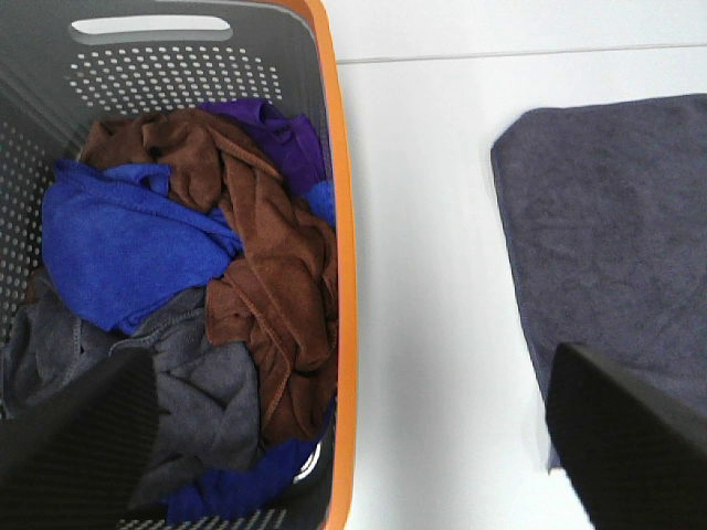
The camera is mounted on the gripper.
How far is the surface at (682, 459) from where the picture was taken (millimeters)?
77
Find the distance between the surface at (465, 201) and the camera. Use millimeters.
517
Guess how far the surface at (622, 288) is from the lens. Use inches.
19.4
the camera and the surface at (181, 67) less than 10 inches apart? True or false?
False.
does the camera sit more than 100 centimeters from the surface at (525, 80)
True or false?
False.
